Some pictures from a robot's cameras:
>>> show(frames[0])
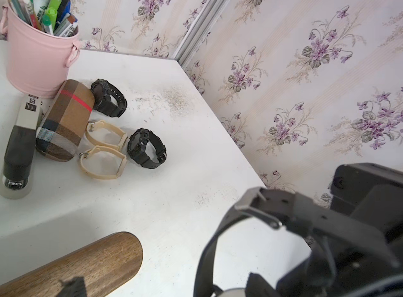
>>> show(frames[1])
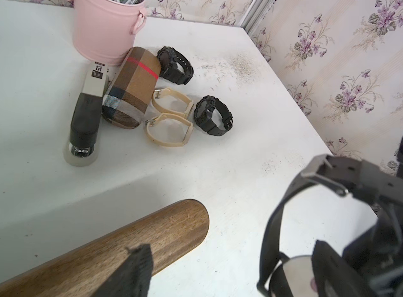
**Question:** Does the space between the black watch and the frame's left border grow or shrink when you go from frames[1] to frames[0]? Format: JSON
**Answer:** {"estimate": "shrink"}

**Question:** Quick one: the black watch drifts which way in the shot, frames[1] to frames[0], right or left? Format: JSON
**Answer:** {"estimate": "left"}

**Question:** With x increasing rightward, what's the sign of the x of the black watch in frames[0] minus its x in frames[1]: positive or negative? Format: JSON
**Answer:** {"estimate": "negative"}

